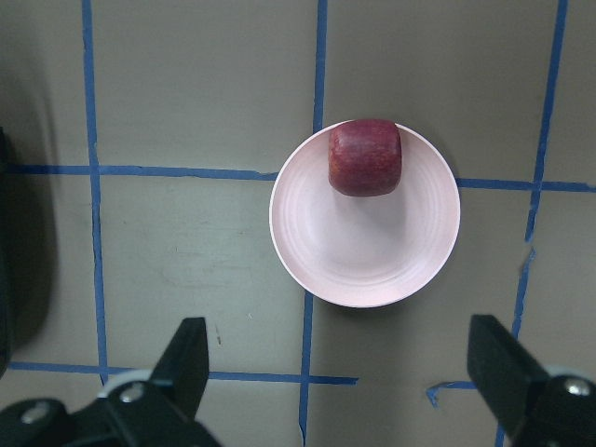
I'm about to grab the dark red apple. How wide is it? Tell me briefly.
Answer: The dark red apple: about 2.5 inches.
